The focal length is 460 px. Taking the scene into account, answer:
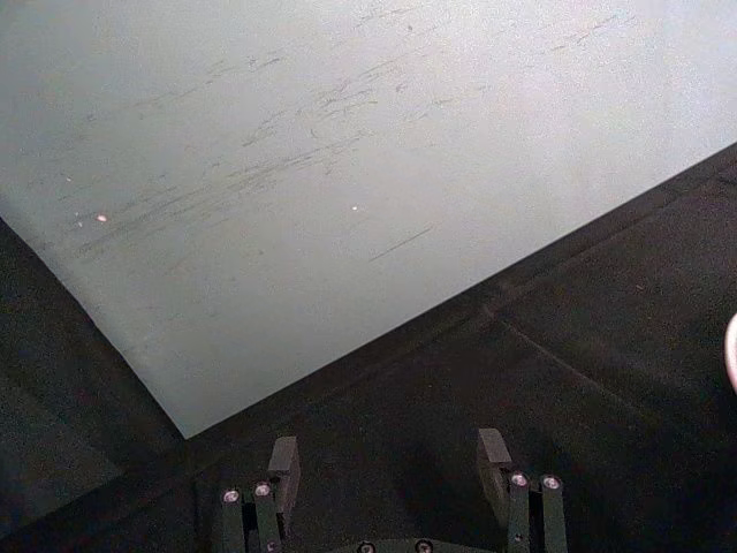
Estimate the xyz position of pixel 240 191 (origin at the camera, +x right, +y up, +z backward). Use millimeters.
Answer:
(-188, 113, -654)

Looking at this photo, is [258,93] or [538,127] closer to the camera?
[258,93]

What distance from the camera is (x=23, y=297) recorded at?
0.551 metres

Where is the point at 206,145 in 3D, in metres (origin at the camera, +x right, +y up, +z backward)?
(-0.224, 0.170, -0.620)

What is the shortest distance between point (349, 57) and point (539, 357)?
0.500 meters

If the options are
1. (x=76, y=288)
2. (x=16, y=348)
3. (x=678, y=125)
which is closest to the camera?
(x=16, y=348)

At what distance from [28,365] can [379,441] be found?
1.577ft

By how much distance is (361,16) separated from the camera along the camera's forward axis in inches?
24.99

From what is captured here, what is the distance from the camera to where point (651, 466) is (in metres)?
0.272

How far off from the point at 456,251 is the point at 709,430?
1.797ft

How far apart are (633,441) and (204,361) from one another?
612mm

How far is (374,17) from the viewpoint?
0.641 m

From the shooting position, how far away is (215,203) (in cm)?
64.9

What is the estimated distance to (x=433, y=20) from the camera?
2.199ft

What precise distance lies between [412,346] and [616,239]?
23.1cm

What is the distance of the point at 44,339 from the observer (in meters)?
0.566

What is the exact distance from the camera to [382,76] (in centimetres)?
67.1

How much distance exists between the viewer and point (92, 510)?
38.9cm

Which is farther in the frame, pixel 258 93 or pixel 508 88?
pixel 508 88

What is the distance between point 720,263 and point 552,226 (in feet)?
1.610

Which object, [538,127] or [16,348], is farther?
[538,127]

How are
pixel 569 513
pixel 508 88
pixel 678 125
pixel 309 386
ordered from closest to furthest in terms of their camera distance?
1. pixel 569 513
2. pixel 309 386
3. pixel 508 88
4. pixel 678 125

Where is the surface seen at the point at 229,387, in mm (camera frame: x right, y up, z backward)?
(-232, -194, -747)
